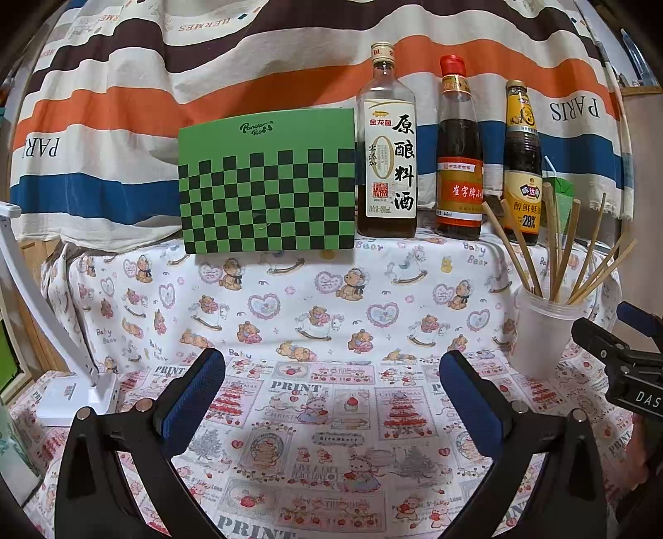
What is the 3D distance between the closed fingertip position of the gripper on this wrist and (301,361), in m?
0.186

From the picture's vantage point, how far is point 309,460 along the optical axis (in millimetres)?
164

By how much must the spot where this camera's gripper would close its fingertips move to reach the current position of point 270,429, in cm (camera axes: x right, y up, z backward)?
(-5.3, -10.2, -6.4)

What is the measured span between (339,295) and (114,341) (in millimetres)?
374

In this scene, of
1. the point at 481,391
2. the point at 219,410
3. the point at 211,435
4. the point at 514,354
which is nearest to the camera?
the point at 481,391

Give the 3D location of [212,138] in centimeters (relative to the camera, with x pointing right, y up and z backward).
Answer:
(-11.0, 12.9, -19.4)

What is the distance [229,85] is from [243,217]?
186 mm

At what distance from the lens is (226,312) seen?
277 millimetres

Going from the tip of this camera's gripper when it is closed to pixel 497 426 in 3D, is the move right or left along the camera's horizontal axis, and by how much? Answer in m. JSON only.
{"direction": "right", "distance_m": 0.049}

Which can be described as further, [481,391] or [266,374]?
[266,374]

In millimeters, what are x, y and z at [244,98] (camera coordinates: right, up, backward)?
(-108, 224, -251)

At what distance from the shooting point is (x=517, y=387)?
215mm

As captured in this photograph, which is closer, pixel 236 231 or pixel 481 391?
pixel 481 391

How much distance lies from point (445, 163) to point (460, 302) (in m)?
0.170

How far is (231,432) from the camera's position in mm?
185

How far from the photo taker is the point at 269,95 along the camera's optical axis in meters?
0.269

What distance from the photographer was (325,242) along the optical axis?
0.764 feet

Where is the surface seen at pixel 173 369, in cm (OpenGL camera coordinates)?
(-20.3, -12.0, -27.0)

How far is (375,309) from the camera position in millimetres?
279

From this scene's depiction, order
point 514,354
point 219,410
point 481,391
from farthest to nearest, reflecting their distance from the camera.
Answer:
point 514,354 → point 219,410 → point 481,391

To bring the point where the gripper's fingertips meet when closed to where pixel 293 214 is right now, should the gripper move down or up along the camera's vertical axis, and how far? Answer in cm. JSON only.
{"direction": "up", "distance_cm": 9.0}

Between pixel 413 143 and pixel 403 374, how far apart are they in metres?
0.263

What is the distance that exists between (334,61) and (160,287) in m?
0.389

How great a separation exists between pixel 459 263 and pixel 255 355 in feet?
0.872

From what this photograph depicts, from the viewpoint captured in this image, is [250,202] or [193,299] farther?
[193,299]

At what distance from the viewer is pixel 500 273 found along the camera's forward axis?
0.870ft

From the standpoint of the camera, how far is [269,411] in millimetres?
217
